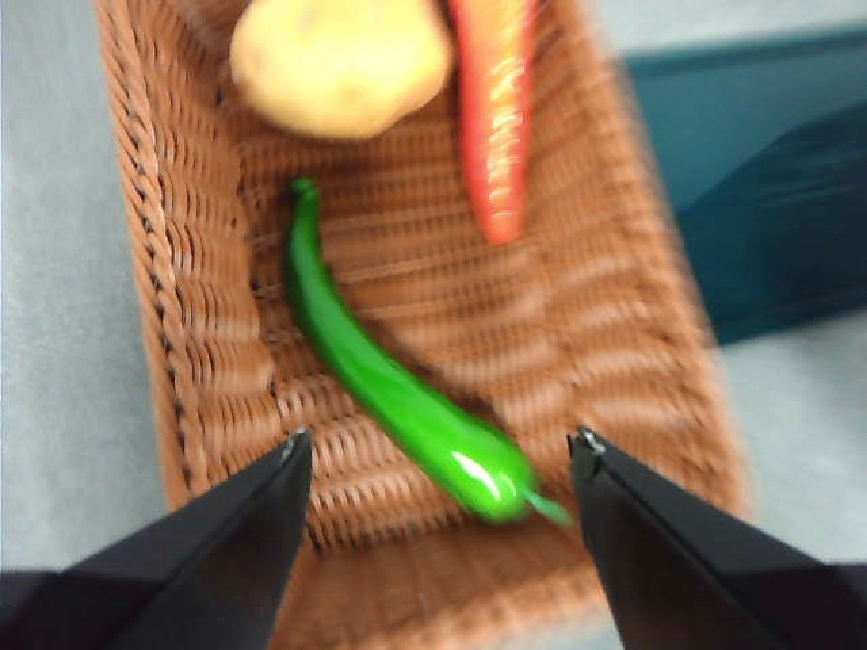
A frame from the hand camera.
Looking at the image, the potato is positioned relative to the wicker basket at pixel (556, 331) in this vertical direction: up.
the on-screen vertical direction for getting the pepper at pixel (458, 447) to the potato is up
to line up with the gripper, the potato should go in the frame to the right.
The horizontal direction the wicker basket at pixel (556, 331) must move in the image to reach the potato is left.
